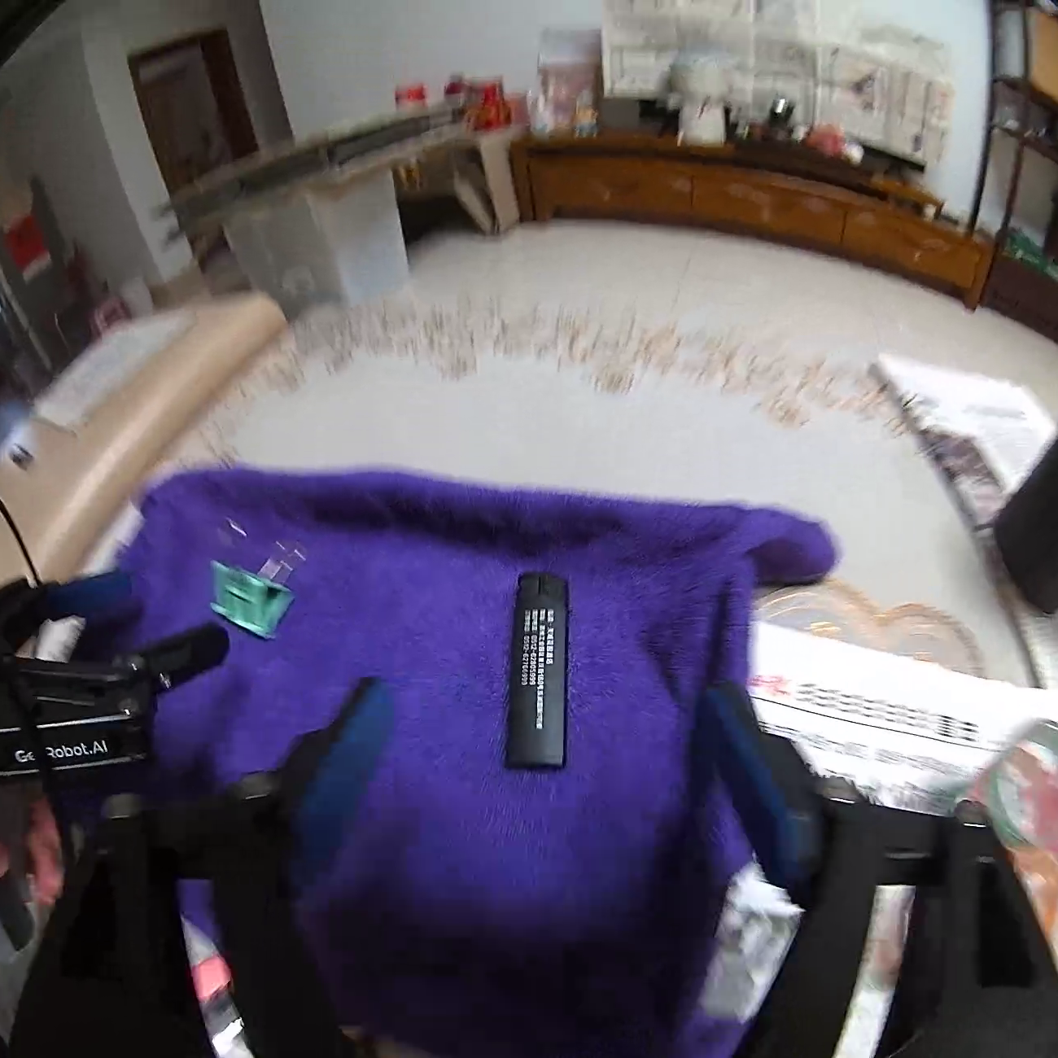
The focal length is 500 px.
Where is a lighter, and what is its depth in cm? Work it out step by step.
Position in the image: (538, 672)
Edge pixels: (510, 669), (566, 671)
Span in the image = √((566 − 510)² + (671 − 669)²) = 56 px
Real span ≈ 2.1 cm
Distance = focal length × real span / span in the image = 500 × 2.1 / 56 = 18.8 cm
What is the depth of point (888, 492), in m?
0.231
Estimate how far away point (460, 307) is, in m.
0.395
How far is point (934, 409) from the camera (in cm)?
26.3
